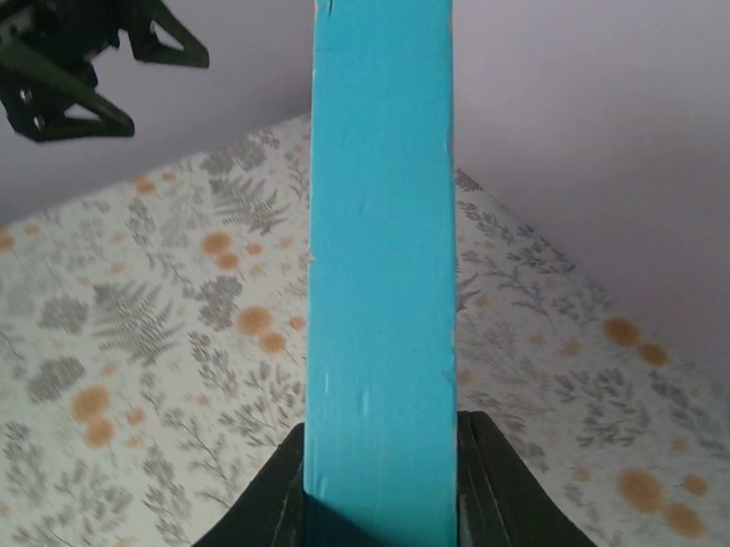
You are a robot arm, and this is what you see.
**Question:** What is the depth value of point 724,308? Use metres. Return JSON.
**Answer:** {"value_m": 0.480}

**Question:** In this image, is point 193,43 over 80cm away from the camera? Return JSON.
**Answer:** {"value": false}

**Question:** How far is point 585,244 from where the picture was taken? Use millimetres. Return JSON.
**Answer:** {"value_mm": 605}

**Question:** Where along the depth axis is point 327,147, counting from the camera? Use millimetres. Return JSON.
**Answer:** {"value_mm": 79}

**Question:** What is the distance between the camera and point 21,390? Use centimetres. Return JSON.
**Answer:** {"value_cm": 54.2}

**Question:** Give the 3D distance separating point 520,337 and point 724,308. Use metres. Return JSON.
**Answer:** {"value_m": 0.202}

